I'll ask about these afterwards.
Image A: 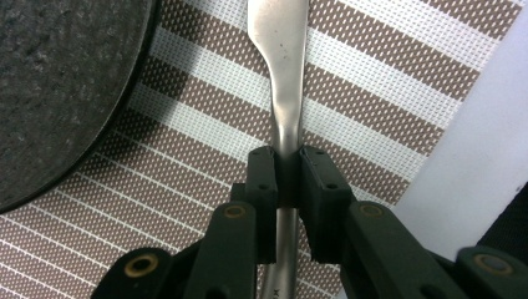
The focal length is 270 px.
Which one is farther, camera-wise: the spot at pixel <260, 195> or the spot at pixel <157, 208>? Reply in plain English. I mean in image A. Farther: the spot at pixel <157, 208>
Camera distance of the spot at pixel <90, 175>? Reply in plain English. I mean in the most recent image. 124 millimetres or so.
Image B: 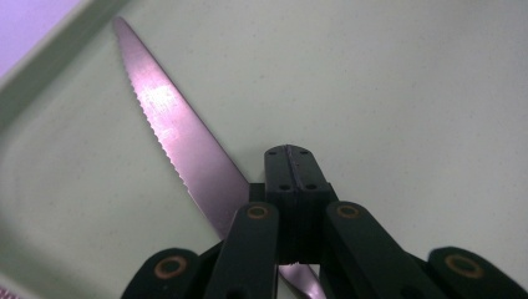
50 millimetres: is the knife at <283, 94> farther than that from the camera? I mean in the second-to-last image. yes
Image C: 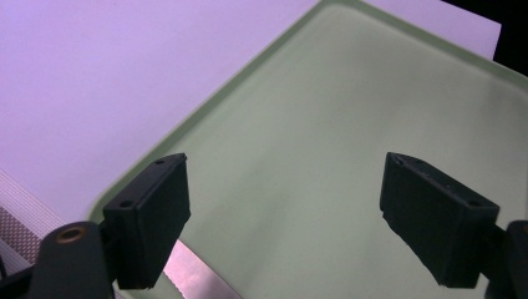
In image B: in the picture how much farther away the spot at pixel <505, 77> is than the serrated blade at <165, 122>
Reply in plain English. 37 millimetres, approximately.
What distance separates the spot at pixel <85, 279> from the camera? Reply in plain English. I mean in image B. The depth is 104 millimetres.
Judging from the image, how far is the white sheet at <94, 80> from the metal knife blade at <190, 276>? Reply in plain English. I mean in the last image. I'd say 188 millimetres.
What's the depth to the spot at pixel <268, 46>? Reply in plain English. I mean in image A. Approximately 88 millimetres.
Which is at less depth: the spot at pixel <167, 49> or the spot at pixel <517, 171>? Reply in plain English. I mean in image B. It's the spot at pixel <167, 49>.
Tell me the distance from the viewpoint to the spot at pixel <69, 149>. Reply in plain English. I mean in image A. That's 103 millimetres.
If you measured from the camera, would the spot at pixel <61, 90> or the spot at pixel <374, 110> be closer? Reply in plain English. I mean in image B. The spot at pixel <61, 90>, I think.
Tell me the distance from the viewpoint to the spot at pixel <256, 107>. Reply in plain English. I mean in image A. Approximately 112 millimetres.
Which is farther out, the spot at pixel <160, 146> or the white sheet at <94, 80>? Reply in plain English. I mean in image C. Probably the white sheet at <94, 80>.
